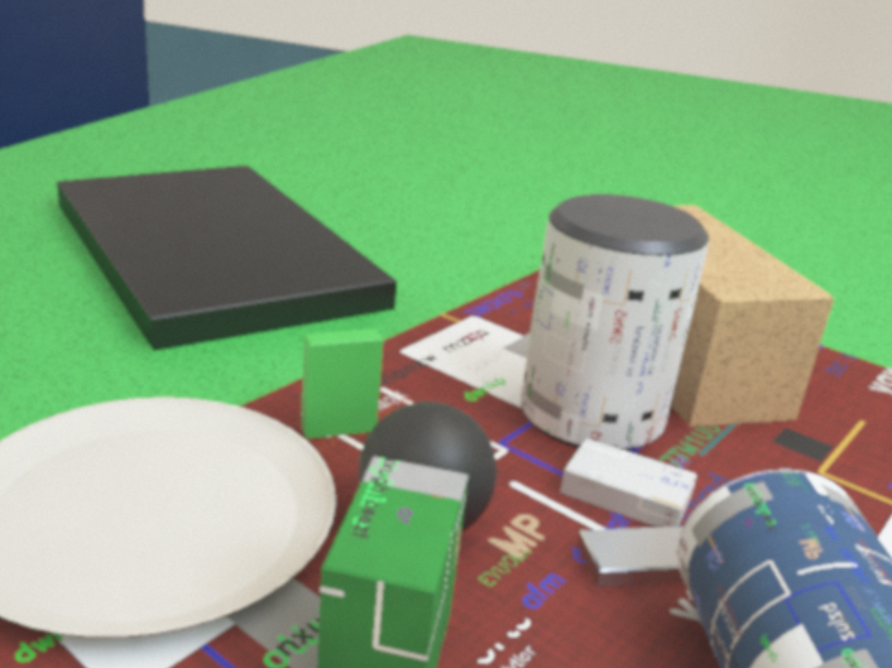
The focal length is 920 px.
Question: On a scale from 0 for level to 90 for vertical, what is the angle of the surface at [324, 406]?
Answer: 90°

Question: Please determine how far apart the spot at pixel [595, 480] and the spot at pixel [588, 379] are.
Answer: 0.05 metres

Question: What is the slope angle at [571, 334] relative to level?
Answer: 90°

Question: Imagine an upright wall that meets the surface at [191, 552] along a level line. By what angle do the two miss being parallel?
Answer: 90°

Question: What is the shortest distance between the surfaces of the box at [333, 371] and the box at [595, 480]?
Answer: 0.09 metres

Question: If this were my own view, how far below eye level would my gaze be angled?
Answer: 26°

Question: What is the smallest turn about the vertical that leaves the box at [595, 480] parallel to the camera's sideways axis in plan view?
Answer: 25°

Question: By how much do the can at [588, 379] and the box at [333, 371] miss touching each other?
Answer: 0.08 metres

